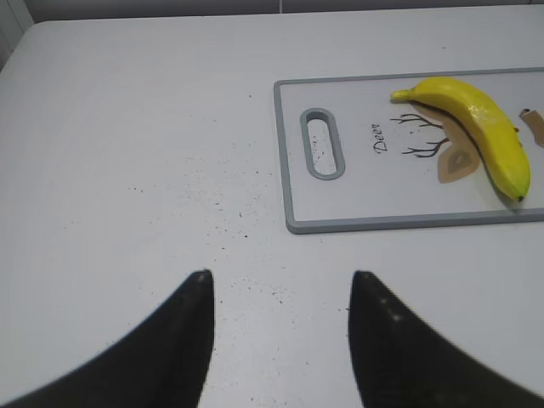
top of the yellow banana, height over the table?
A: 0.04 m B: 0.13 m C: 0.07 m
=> A
